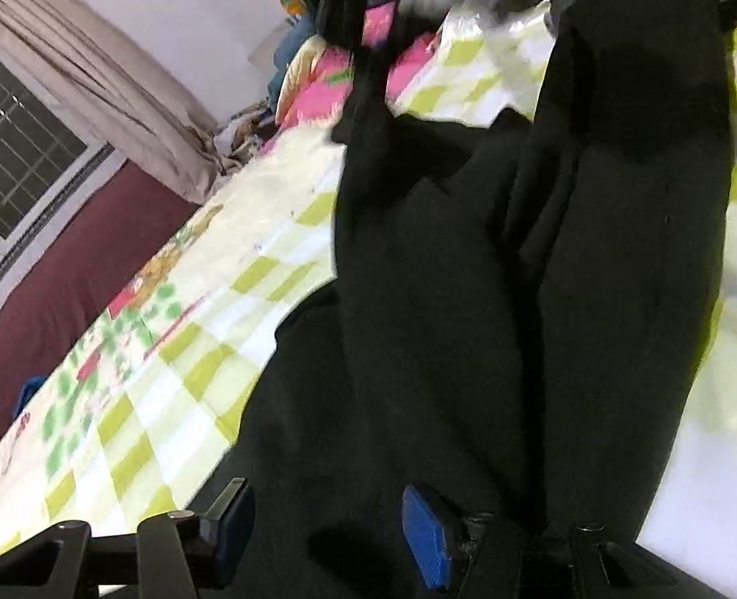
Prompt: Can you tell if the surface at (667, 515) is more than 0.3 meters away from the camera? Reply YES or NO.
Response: NO

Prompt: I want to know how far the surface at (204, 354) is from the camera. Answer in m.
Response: About 0.462 meters

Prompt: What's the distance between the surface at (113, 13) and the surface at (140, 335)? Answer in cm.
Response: About 206.4 centimeters

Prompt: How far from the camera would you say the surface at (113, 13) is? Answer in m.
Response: About 1.881 meters

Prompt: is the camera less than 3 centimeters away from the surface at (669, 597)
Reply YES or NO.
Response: NO

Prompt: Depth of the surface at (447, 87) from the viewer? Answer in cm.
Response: About 62.2 centimeters

